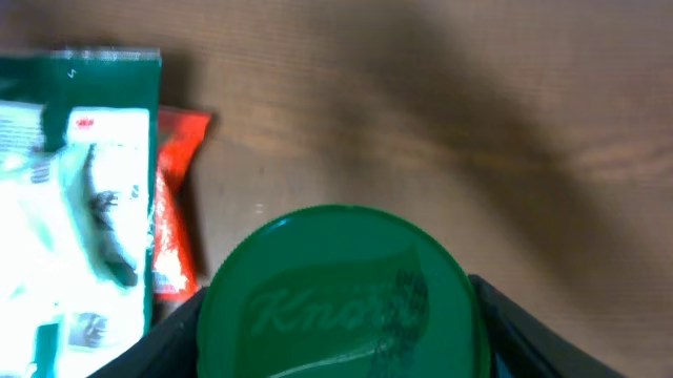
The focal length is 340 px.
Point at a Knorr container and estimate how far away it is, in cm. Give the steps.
Pixel: (340, 298)
Edges: (208, 291), (472, 291)
Size in pixels = 472 - 208 = 264 px
True size ≈ 5.7 cm
Depth = focal length × true size / size in pixels = 340 × 5.7 / 264 = 7.3 cm
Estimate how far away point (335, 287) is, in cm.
7.3
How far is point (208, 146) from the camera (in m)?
0.306
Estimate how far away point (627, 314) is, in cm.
32.9
